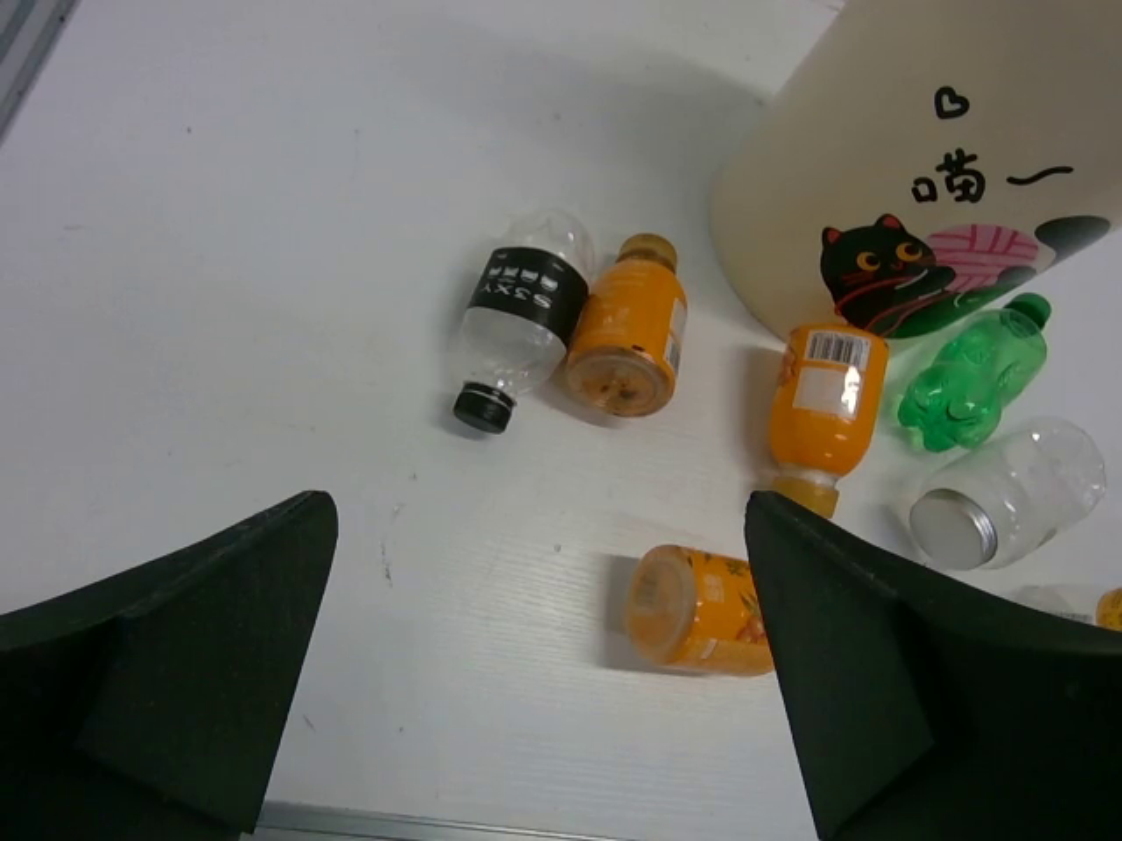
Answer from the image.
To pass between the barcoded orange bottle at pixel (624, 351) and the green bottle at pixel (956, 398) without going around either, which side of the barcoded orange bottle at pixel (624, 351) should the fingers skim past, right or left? right
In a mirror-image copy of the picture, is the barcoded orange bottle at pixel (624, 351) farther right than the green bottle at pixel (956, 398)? yes
